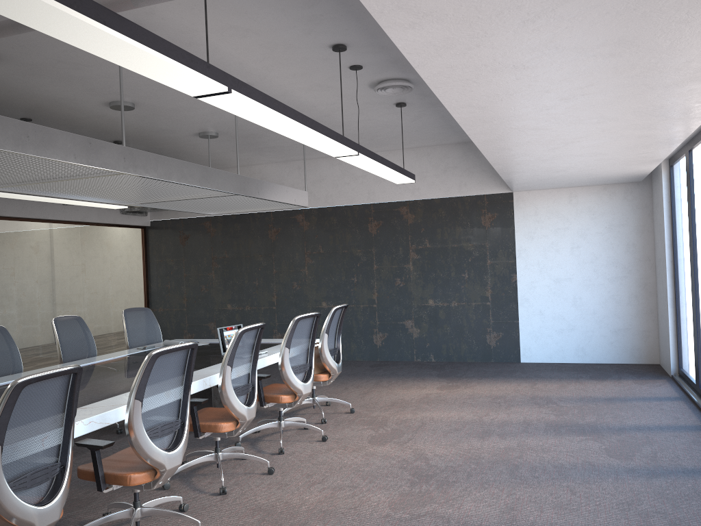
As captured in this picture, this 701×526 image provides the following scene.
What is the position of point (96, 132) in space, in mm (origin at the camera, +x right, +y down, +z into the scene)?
(-3166, -1623, 7556)

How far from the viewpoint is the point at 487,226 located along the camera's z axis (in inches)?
361

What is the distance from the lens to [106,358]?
19.6ft

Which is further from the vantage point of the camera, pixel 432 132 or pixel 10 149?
pixel 432 132

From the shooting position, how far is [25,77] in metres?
5.36

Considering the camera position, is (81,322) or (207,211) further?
(207,211)

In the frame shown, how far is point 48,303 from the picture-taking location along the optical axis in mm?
9087

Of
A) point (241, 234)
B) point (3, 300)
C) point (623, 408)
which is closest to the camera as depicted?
point (623, 408)

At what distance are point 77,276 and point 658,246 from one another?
858 centimetres

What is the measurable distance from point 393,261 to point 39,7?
7932 mm

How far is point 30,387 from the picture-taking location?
8.86ft

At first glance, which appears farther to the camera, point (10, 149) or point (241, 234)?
point (241, 234)

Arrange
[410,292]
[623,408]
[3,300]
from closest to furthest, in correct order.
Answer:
[623,408]
[3,300]
[410,292]

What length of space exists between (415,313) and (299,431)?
416cm

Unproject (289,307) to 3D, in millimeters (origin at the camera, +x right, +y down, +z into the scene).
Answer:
(-1027, 760, 10288)

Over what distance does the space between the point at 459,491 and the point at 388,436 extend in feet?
4.69

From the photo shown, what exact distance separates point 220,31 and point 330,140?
3.99 ft

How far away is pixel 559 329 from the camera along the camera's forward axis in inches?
349

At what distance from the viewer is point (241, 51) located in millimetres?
4956

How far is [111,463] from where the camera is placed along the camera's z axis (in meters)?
3.61

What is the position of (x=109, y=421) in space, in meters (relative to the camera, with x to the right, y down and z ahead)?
(-1.46, 0.96, 3.67)

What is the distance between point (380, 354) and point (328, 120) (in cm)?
404

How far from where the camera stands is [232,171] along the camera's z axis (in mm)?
10621
